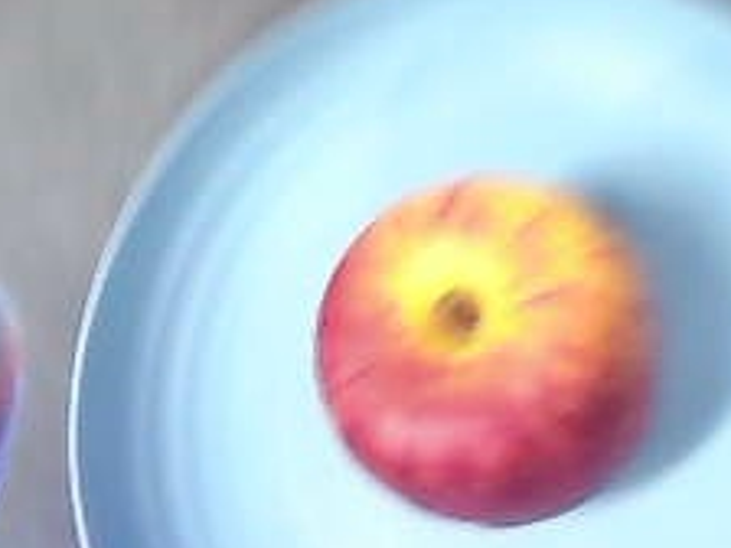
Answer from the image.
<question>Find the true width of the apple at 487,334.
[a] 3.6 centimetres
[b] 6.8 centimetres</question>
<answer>b</answer>
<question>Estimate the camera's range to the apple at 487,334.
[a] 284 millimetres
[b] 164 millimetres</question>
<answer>a</answer>
